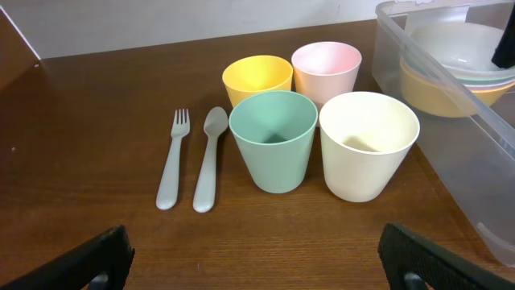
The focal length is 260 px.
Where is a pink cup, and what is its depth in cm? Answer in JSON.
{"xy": [326, 61], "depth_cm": 32.3}
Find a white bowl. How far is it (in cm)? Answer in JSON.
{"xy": [460, 43], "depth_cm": 33.2}
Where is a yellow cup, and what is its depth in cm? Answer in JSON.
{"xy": [260, 73], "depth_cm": 32.0}
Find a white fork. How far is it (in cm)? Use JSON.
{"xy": [169, 186], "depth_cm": 29.0}
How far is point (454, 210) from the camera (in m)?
0.237
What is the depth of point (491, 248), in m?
0.209
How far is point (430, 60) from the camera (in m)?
0.238
